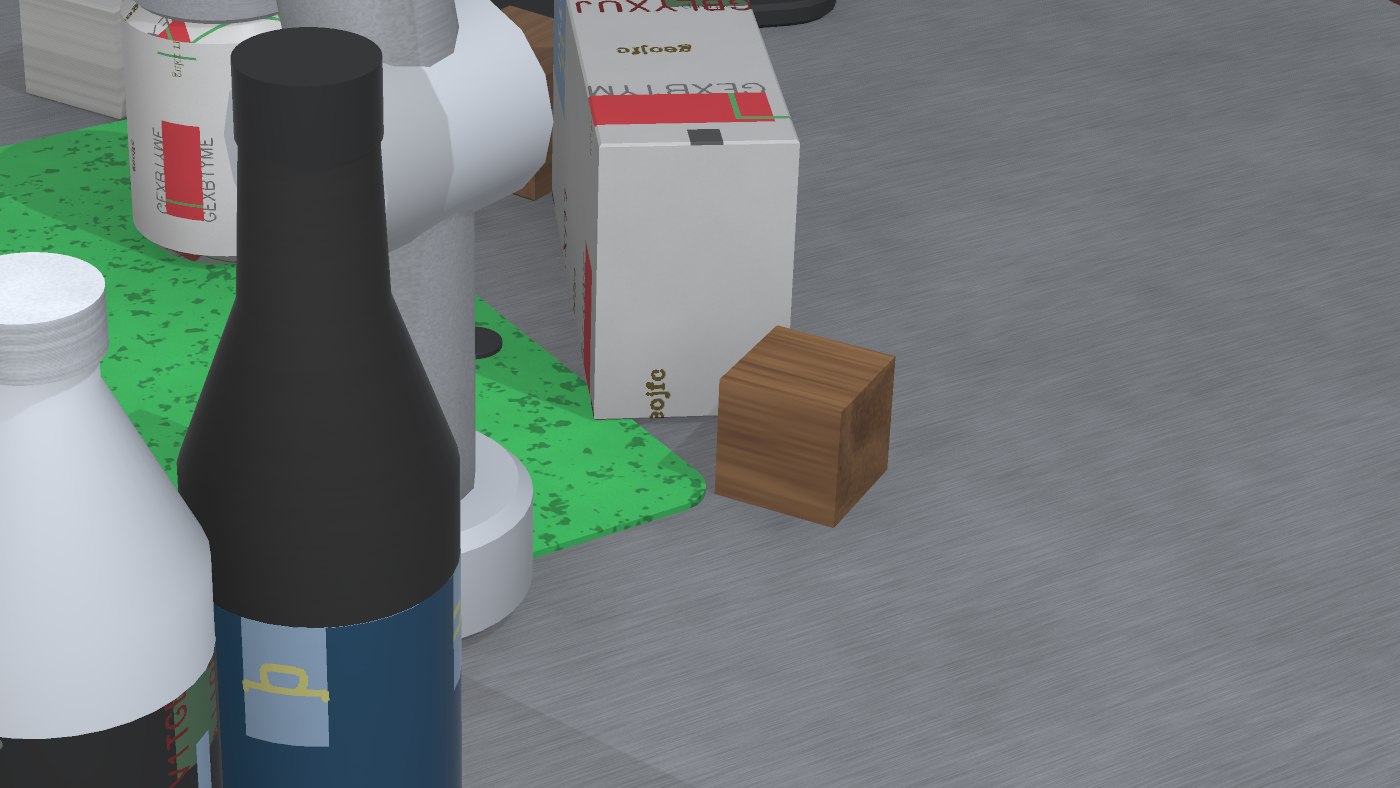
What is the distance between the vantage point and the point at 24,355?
581 mm

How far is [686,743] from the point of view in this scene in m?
0.815

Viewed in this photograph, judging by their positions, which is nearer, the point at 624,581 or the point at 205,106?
the point at 624,581

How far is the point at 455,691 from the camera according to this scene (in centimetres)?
68.5

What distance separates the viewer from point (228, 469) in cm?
64.1

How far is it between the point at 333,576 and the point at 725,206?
1.013ft

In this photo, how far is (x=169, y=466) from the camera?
3.034 ft

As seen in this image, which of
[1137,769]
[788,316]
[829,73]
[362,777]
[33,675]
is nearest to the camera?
[33,675]

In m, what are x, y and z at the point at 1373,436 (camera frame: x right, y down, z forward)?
(0.209, 0.013, 0.969)

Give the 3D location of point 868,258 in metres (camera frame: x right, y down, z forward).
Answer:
(0.058, -0.046, 1.066)

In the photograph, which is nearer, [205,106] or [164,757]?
[164,757]

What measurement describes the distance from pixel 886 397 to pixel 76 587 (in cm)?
37.5

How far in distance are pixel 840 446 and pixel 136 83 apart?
0.913 feet

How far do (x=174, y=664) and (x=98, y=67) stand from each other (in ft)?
1.852

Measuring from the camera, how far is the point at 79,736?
0.604 m

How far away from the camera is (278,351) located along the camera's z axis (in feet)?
2.076

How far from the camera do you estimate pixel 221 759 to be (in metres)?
0.649
